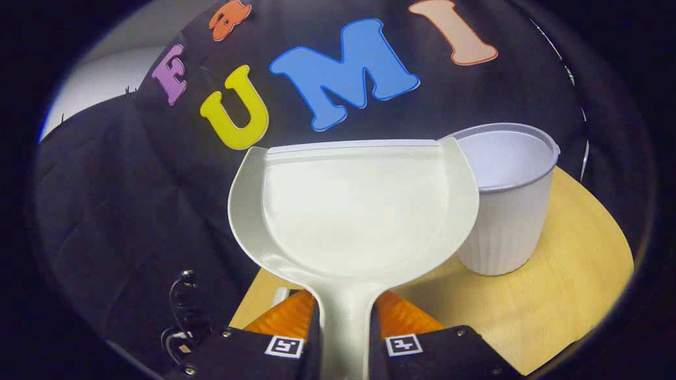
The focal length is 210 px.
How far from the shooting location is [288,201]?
0.580 feet

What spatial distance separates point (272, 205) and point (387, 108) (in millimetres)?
457

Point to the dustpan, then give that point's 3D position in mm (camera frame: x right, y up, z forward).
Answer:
[352, 210], at (12, -19, 165)

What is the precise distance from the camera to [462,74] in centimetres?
39.6

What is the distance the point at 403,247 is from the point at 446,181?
73 mm

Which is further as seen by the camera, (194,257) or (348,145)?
(194,257)

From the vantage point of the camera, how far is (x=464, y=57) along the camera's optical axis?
368mm

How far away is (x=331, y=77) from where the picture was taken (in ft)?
1.574

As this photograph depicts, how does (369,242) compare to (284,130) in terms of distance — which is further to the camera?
(284,130)

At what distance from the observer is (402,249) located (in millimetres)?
146

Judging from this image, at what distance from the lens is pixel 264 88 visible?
1.737 feet

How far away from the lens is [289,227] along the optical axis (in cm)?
16.7

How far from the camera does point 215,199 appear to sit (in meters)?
0.747

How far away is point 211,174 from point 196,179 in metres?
0.081

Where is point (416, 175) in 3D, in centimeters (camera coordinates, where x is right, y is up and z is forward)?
(6.7, 1.4, 16.7)

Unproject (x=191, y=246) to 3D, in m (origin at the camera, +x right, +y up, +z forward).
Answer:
(-0.649, -0.275, 0.711)

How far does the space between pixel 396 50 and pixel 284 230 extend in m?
0.552

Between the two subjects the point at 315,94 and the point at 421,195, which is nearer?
the point at 421,195

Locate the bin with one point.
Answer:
[504,197]
